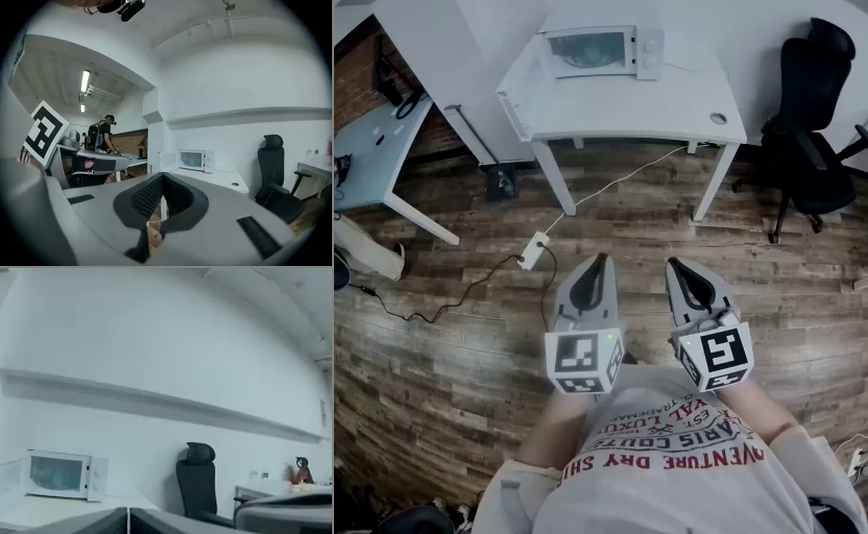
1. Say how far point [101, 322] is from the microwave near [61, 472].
1.03 m.
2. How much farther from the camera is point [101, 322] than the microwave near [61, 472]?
0.38 m.
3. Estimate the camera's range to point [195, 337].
1.53 m.
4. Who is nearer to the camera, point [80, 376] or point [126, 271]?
Point [80, 376].
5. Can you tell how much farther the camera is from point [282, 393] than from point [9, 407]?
1.26 m.
